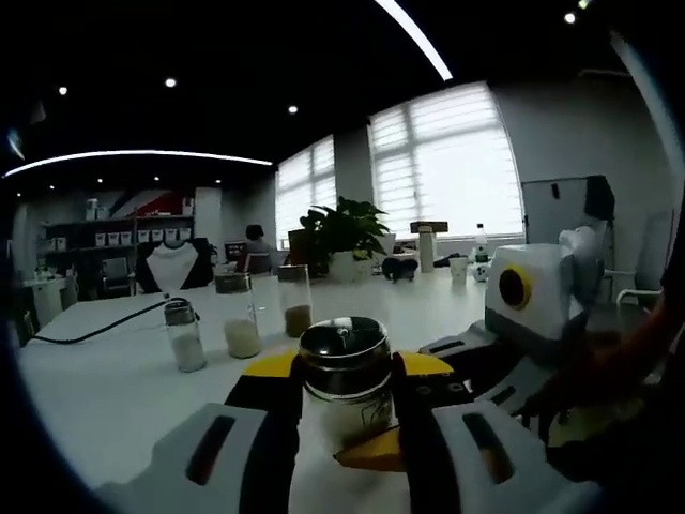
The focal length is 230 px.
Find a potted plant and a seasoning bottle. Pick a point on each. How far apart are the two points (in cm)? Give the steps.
Potted plant: at (344, 232), depth: about 94.3 cm
Seasoning bottle: at (293, 277), depth: about 35.7 cm
Difference in the image plane: about 14.7 cm
Depth difference = 94.3 - 35.7 = 58.6 cm
Distance = sqrt(difference in the image plane^2 + depth difference^2) = sqrt(14.7^2 + 58.6^2) = 60.4 cm
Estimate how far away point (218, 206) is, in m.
4.560
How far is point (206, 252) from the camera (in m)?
0.991
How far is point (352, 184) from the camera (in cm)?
292.6
